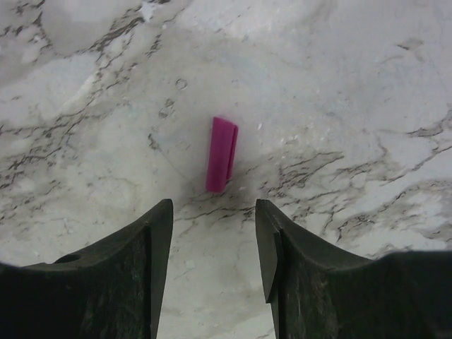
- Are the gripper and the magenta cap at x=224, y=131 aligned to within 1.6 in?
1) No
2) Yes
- 2
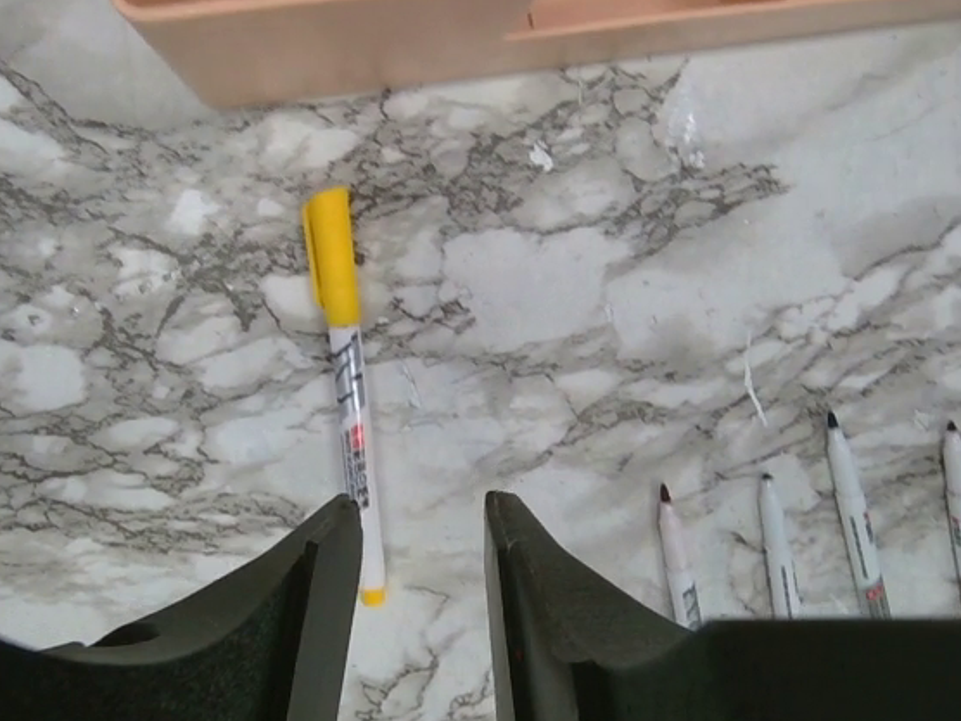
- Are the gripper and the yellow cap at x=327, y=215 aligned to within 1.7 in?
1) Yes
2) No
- 1
